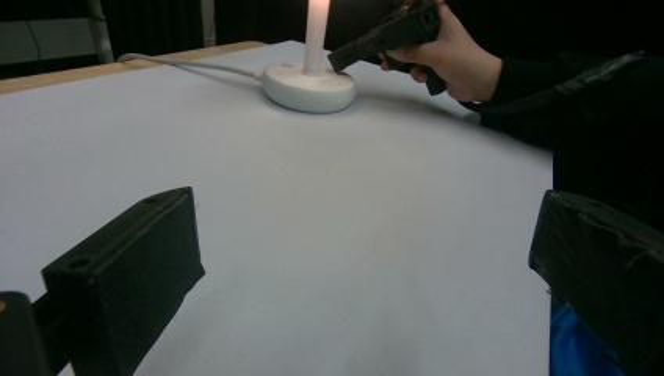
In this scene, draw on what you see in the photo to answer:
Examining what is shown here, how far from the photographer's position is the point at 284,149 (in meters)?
0.323

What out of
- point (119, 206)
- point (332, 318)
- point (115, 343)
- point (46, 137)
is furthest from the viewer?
point (46, 137)

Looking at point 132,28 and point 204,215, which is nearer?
point 204,215

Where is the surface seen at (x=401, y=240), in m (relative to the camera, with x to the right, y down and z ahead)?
(0.049, 0.037, 0.240)

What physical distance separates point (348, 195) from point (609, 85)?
309mm

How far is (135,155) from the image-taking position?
11.07 inches

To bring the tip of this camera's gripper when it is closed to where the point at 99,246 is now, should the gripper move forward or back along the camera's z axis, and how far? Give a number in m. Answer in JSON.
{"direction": "back", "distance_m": 0.049}

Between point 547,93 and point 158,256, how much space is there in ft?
1.384

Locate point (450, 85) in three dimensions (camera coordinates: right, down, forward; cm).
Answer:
(14.5, -12.7, 41.8)

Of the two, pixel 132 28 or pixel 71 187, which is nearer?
pixel 71 187

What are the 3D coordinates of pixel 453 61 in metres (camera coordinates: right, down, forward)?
(0.140, -0.146, 0.392)

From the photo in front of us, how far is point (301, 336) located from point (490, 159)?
11.44 inches

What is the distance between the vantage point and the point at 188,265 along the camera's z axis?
0.087 metres

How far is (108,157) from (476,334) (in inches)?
11.62

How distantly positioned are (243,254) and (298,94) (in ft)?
0.763

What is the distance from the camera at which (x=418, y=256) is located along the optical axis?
0.229 meters

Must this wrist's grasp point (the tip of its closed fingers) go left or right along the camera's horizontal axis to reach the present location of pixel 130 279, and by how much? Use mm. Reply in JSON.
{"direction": "left", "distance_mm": 49}

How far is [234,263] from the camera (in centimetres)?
20.2

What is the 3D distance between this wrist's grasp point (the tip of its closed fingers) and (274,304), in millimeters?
98

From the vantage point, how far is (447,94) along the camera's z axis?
1.747 ft

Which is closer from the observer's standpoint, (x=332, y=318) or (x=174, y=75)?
(x=332, y=318)

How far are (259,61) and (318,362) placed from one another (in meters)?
0.495

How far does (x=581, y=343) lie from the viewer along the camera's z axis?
0.605 ft

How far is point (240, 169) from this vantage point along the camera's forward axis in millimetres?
285

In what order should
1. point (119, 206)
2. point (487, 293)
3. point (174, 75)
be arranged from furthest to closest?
point (174, 75) → point (119, 206) → point (487, 293)

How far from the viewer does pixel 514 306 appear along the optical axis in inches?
8.02

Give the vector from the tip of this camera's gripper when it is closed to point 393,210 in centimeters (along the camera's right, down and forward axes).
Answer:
(3.9, 1.0, 15.4)
